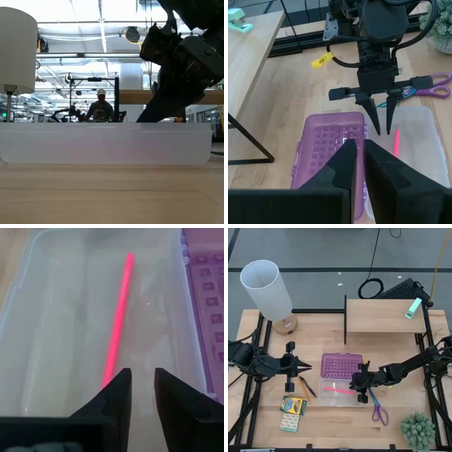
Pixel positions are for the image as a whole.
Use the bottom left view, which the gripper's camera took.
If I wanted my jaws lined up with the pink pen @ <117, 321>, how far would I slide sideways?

15 millimeters to the left or so.

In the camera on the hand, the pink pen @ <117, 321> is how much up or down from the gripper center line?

11 millimeters up in the tool frame.

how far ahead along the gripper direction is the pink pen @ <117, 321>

The pink pen @ <117, 321>: 71 millimeters.

